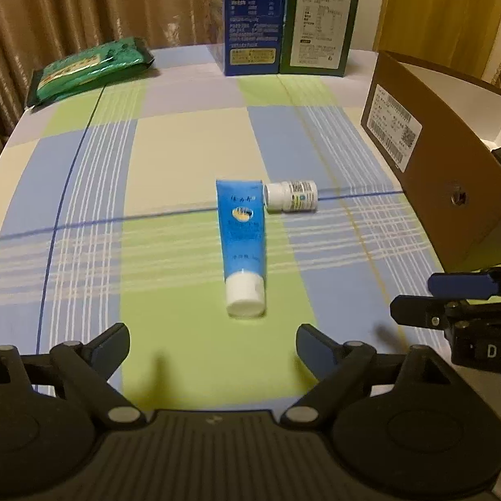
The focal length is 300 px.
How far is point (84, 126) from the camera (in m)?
0.36
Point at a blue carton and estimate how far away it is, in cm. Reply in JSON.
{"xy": [251, 35], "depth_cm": 36.5}
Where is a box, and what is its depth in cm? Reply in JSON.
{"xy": [460, 198], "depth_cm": 19.7}
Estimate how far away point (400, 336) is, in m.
0.20
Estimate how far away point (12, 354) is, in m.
0.08
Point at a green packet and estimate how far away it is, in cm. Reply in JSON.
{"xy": [90, 71], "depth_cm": 39.2}
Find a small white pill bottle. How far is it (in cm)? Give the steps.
Pixel: (291, 196)
Endpoints: (291, 181), (291, 212)
Apparent size = 212 - 181 = 31 px
Actual size ≈ 2.8 cm
Distance = focal length × actual size / apparent size = 300 × 2.8 / 31 = 27.1 cm
